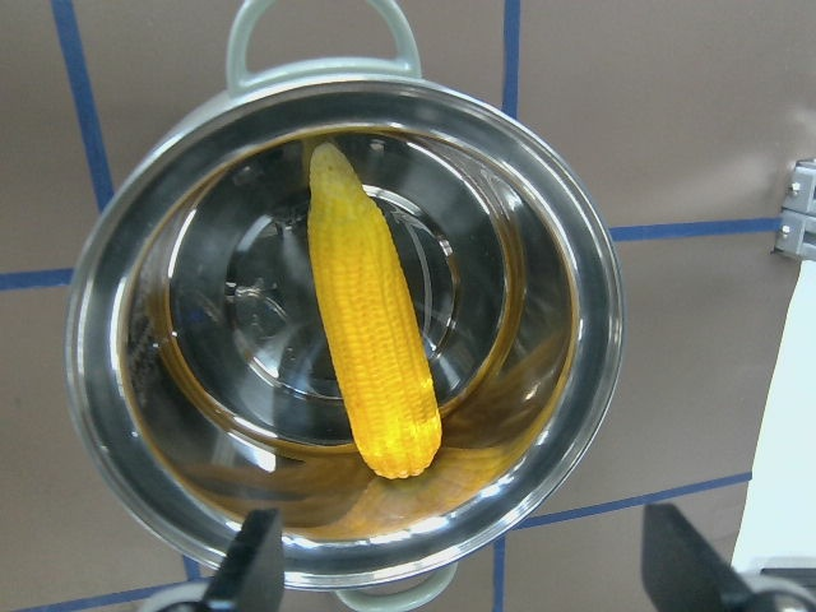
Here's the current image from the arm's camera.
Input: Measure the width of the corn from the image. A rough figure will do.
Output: Approximately 4 centimetres
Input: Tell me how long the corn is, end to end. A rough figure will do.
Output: Approximately 18 centimetres
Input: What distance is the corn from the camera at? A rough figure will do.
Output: Approximately 28 centimetres
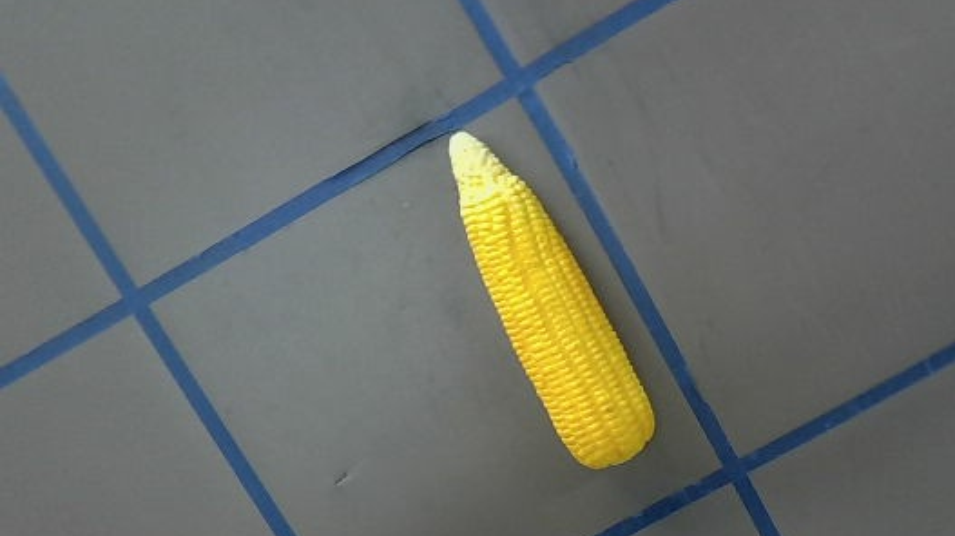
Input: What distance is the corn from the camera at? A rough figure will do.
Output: Approximately 41 centimetres
